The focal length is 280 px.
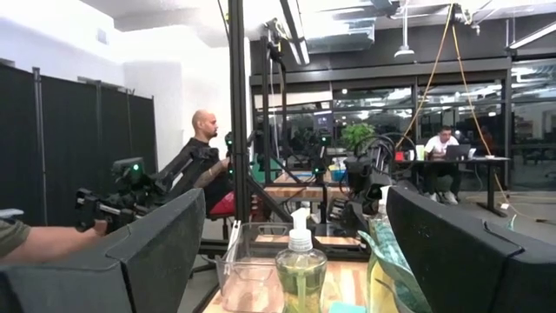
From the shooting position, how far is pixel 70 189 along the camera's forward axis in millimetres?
2508

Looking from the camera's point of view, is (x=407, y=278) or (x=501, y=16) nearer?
(x=407, y=278)

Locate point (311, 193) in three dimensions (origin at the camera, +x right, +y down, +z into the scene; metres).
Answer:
(0.226, 0.246, 1.818)

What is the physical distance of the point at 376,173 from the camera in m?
0.607

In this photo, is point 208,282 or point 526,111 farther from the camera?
point 526,111

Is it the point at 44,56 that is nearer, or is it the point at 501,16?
the point at 44,56

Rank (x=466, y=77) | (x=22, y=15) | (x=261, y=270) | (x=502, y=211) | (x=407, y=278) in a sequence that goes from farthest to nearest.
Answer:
(x=466, y=77) → (x=502, y=211) → (x=22, y=15) → (x=261, y=270) → (x=407, y=278)

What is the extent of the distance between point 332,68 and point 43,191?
13.408 ft

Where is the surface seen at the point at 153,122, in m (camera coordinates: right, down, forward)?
(-1.589, -0.422, 3.675)

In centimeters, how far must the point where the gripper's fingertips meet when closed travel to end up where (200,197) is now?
3.8

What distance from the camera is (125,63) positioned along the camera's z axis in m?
3.794

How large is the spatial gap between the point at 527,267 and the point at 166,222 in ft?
0.269

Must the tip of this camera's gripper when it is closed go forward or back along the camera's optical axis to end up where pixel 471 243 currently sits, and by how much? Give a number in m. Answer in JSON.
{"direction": "back", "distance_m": 0.041}

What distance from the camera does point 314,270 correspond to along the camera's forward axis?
1.091 feet

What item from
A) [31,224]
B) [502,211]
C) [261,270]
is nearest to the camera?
[261,270]

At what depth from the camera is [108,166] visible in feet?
9.613

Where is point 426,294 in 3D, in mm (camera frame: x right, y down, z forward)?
(46, 43, 86)

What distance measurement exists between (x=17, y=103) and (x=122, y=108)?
1.080 m

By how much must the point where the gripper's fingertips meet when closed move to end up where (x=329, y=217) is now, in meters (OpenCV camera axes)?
(0.100, 0.111, 0.477)

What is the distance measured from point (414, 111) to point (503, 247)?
5.026m

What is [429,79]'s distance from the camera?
4455 mm

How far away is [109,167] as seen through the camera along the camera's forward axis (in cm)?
294.4

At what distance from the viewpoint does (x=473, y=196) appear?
4244 millimetres

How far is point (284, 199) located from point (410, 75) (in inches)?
146.77

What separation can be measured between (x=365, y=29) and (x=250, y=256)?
3698 millimetres

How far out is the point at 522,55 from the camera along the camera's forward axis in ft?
13.682

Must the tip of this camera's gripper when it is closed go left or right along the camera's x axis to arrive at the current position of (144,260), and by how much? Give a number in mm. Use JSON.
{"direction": "left", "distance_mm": 41}
